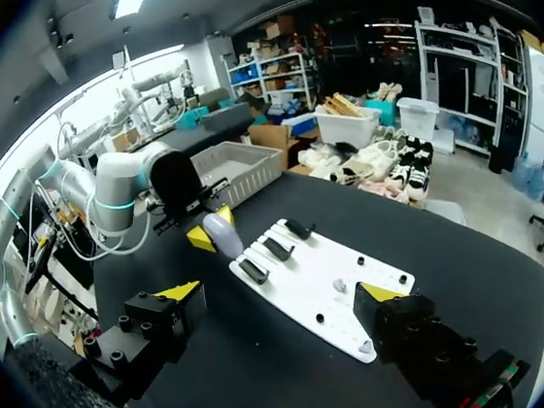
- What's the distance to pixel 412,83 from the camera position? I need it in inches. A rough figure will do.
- 87in
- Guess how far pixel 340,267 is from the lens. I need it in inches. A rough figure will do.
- 12in
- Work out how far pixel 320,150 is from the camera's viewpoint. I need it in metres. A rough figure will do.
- 1.14m
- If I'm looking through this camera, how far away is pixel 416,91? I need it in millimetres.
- 2253mm
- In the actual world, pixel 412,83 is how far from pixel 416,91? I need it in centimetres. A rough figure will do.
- 15cm
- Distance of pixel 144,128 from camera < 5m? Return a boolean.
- True
